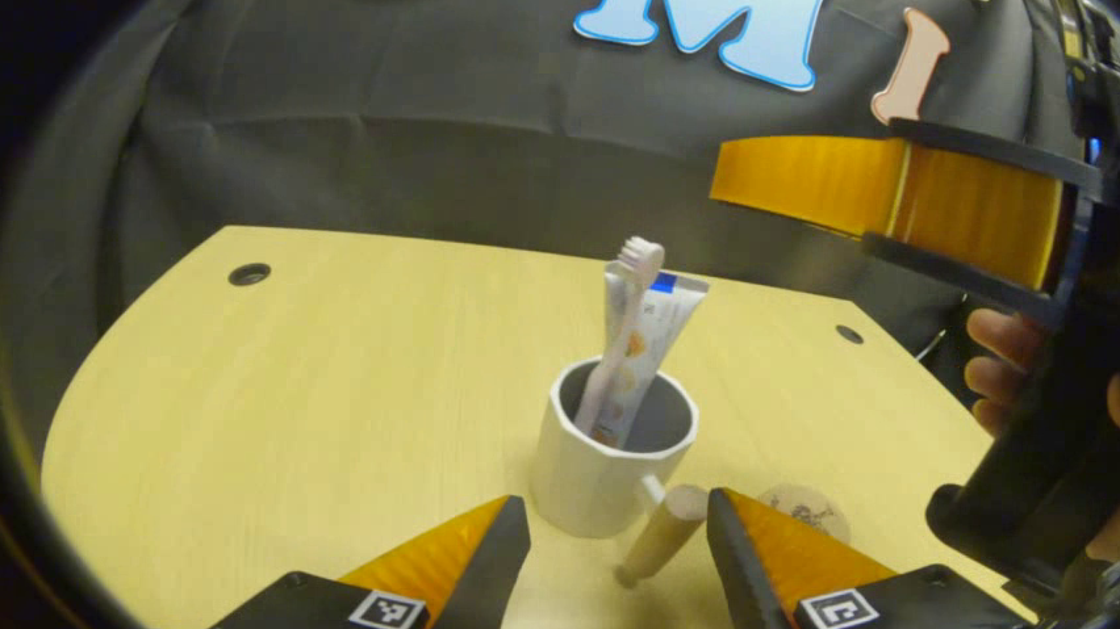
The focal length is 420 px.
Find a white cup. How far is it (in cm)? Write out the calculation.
Location: (597, 483)
Edges: (540, 435), (674, 468)
Apparent span = sqrt((674 - 540)^2 + (468 - 435)^2) = 138 px
True span: about 7.6 cm
Distance = focal length * true span / apparent span = 420 * 7.6 / 138 = 23.1 cm
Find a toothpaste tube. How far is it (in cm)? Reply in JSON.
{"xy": [672, 297], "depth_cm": 20.7}
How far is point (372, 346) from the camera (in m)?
0.36
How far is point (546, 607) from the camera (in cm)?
20.2
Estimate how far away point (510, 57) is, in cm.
46.8
